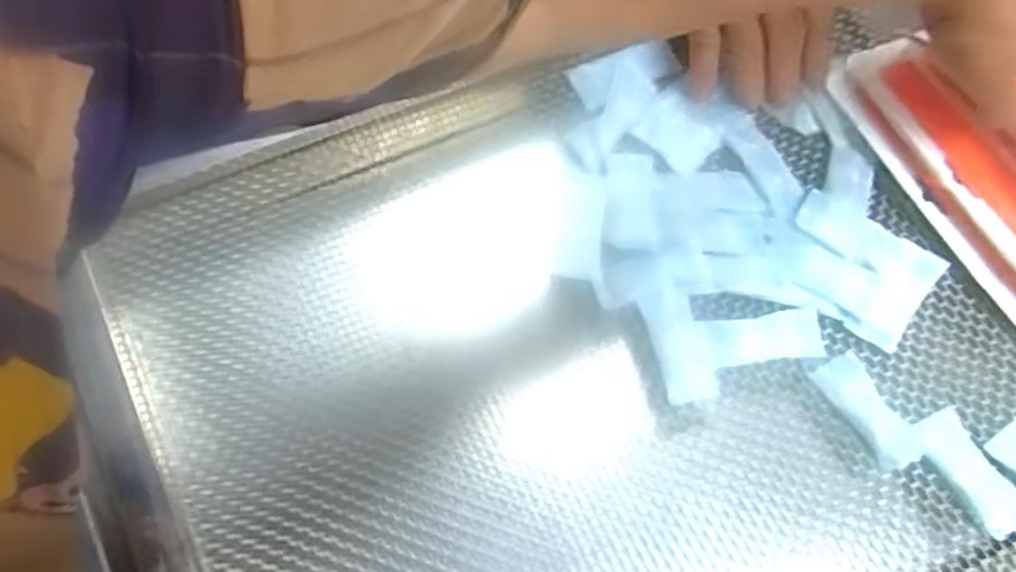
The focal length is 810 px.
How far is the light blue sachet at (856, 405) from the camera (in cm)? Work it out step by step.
Opposite edges: (826, 359), (913, 466)
True size ≈ 7.5 cm
Size in pixels = √((913 - 826)² + (466 - 359)²) = 138 px
Depth = focal length × true size / size in pixels = 810 × 7.5 / 138 = 44.0 cm
